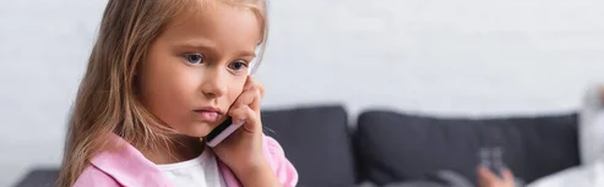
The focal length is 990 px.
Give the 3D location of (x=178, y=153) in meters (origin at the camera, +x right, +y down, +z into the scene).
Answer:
(-0.12, 0.06, 0.97)

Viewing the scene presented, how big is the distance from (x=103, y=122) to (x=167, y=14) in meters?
0.13

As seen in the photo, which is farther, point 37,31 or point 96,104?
point 37,31

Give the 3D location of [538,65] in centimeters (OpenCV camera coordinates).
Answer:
(73, -9, 305)

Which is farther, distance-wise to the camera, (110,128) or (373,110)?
(373,110)

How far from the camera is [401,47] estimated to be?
9.85 ft

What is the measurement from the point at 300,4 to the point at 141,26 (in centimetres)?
204

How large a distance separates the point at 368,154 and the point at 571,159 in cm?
59

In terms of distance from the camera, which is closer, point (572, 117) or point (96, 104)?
point (96, 104)

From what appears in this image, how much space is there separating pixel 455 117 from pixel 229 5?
2.12 m

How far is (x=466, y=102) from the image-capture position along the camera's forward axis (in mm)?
3070

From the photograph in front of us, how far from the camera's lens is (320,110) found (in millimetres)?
2835

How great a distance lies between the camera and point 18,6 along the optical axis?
2.87m

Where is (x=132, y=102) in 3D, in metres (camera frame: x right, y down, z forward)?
(-0.15, 0.01, 0.91)

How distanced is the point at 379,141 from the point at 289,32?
43 cm

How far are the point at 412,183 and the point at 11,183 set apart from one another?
48.2 inches

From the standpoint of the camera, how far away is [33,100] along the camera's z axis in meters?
2.94

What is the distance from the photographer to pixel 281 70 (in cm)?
297

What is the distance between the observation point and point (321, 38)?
9.70 feet

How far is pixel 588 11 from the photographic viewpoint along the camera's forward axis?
3015 mm

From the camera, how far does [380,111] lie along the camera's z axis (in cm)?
285
